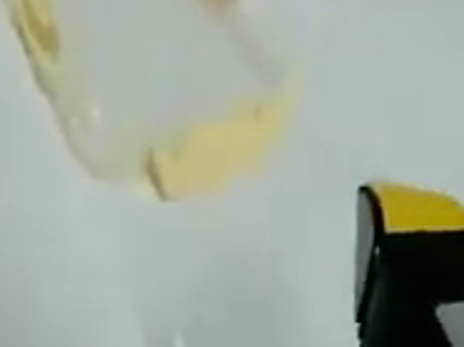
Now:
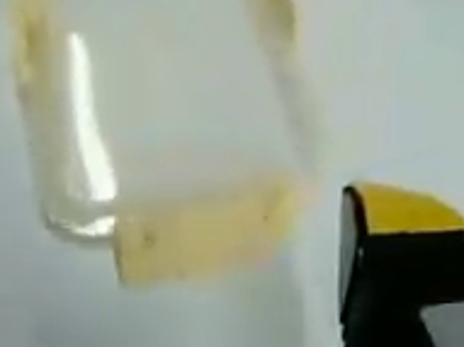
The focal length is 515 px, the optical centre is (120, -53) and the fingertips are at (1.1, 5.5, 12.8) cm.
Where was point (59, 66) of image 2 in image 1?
[69, 52]
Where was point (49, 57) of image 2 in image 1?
[59, 47]
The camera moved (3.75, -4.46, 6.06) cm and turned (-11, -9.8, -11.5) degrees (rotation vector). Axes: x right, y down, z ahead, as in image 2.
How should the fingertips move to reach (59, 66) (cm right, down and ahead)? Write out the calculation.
In image 1: (69, 52)
Lens distortion: small
With the camera's turn undone = (69, 52) rotated by (11, 9.8, 11.5) degrees = (147, -51)
Shift in y = -51 - 66 = -117 px
Pixels from centre = -51 - (-53) = 2 px
Depth = (focal length * move down - pixels from centre * move ahead) / shift = (515 * (-4.46) - 2 * 6.06) / (-117) = (-2296.9 - 12.12) / (-117) = -2309.02 / (-117) = 19.7 cm
Right of the camera ≈ -2.4 cm
Down from the camera ≈ 4.7 cm
From the fingertips = (right, down, depth) - fingertips = (-2.4, 4.7, 19.7) - (1.1, 5.5, 12.8) = (-3.5, -0.8, 6.9) cm
Between the fingers? no
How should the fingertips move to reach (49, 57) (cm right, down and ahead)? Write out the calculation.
In image 1: (59, 47)
Lens distortion: small
With the camera's turn undone = (59, 47) rotated by (11, 9.8, 11.5) degrees = (139, -58)
Shift in y = -58 - 57 = -115 px
Pixels from centre = -58 - (-53) = -5 px
Depth = (focal length * move down - pixels from centre * move ahead) / shift = (515 * (-4.46) - (-5) * 6.06) / (-115) = (-2296.9 - (-30.3)) / (-115) = -2266.6 / (-115) = 19.7 cm
Right of the camera = (x - centre x) * depth / focal length = (49 - 120) * 19.7 / 515 = -2.7 cm
Down from the camera = (y - centre y) * depth / focal length = (57 - (-53)) * 19.7 / 515 = 4.2 cm
From the fingertips = (right, down, depth) - fingertips = (-2.7, 4.2, 19.7) - (1.1, 5.5, 12.8) = (-3.8, -1.3, 6.9) cm
Between the fingers? no
